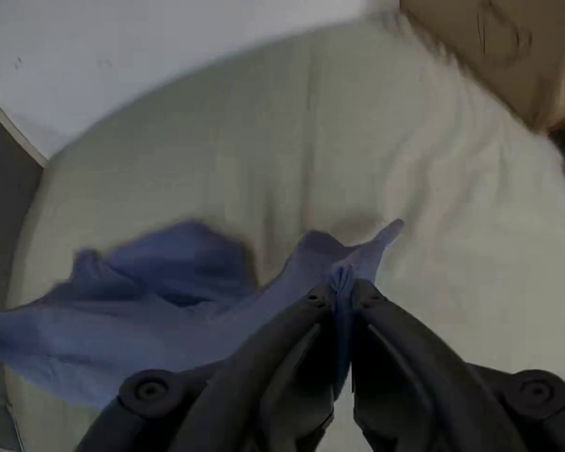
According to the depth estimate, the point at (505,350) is 8 inches from the camera.
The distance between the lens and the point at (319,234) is 13 inches.
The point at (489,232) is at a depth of 10 inches.
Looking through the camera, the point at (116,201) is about 20 inches away.
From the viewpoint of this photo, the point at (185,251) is 13 inches away.
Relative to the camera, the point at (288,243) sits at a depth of 13 inches.
